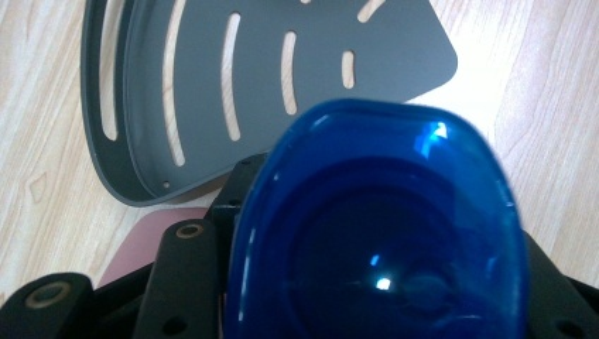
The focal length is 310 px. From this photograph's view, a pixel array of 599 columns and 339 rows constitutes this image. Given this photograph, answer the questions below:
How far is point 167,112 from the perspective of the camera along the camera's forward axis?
20.5 cm

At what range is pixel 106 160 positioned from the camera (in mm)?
173

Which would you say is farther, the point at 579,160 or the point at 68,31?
the point at 68,31

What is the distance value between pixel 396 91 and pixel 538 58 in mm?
94

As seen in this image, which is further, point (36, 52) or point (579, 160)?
point (36, 52)

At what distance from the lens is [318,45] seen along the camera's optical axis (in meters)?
0.202

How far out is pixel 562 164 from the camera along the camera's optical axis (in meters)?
0.191

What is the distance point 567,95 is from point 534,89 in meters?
0.020

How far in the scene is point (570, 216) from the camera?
18.9cm

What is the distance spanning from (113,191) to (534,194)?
24.8cm

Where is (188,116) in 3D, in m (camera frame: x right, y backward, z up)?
(-0.074, -0.204, 0.035)

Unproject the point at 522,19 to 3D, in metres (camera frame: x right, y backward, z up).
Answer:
(0.144, -0.198, 0.098)

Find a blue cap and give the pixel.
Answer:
(375, 233)

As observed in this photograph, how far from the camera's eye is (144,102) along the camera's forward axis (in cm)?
20.6

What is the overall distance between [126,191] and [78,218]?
65 mm

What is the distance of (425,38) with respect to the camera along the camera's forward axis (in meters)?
0.199

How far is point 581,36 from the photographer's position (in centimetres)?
19.5
